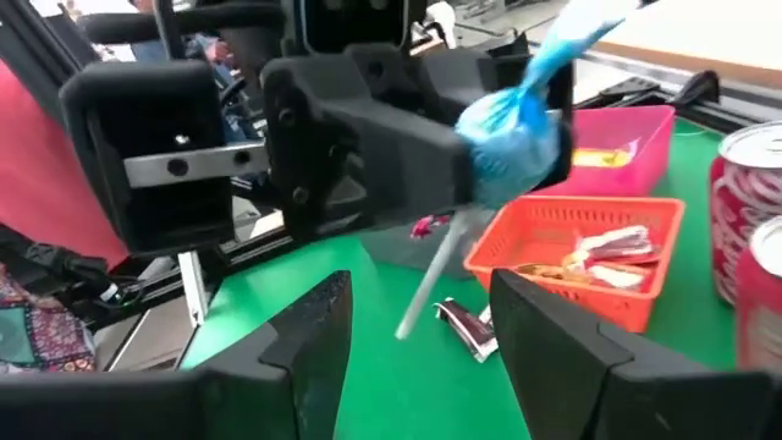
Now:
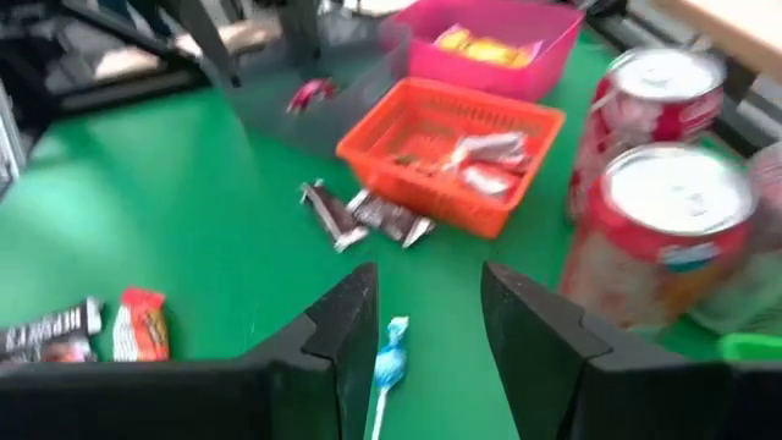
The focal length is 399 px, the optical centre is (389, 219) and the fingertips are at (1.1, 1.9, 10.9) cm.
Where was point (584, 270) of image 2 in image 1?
[760, 349]
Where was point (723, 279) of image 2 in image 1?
out of view
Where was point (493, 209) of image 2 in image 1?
[633, 301]
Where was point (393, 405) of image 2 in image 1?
out of view
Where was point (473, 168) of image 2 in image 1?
[600, 264]
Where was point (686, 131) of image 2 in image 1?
out of view
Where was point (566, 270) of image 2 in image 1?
[739, 353]
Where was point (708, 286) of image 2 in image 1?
out of view
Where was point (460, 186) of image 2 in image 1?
[591, 283]
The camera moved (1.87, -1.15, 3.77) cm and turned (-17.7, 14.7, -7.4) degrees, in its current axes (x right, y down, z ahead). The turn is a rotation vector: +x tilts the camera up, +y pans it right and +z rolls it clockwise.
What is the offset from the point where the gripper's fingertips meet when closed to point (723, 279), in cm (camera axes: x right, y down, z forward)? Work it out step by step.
In image 1: out of view, so can't triangulate
Estimated depth ≈ 22.0 cm
Right of the camera ≈ 18.7 cm
Down from the camera ≈ 3.3 cm
From the fingertips = (right, down, depth) − fingertips = (18.7, 3.3, 22.0) − (1.1, 1.9, 10.9) = (17.6, 1.4, 11.1) cm
Between the fingers? no
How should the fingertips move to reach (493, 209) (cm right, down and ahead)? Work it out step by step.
In image 1: (633, 301)
Lens distortion: small, but there's too little parallax to triangulate reliably
Estimated depth ≈ 26.9 cm
Right of the camera = (x − centre x) × depth ÷ focal length = (493 − 389) × 26.9 ÷ 399 = 7.0 cm
Down from the camera = (y − centre y) × depth ÷ focal length = (209 − 219) × 26.9 ÷ 399 = -0.7 cm
From the fingertips = (right, down, depth) − fingertips = (7.0, -0.7, 26.9) − (1.1, 1.9, 10.9) = (5.9, -2.6, 16.0) cm
Between the fingers? no
